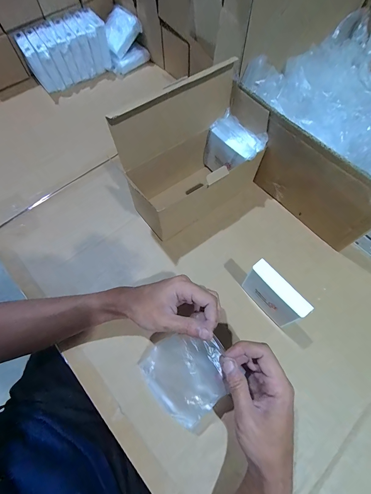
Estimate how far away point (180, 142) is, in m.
0.348
